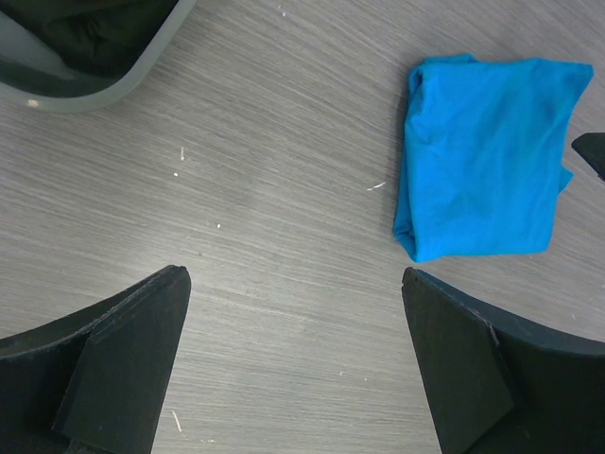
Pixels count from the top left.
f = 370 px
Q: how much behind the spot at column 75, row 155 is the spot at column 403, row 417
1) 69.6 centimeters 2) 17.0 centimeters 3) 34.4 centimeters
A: 2
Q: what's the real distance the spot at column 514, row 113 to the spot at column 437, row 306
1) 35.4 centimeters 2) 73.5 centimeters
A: 1
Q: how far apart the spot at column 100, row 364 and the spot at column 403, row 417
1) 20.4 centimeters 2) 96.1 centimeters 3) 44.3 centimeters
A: 3
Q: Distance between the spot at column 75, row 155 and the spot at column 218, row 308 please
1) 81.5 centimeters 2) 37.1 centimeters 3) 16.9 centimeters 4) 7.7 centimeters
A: 3
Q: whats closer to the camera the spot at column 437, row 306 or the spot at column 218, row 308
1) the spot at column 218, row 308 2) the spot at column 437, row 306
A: 2
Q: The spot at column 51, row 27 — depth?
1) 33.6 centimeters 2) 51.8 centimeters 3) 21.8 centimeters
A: 3
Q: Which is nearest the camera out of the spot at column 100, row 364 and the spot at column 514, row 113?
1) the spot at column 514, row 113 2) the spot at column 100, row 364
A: 2
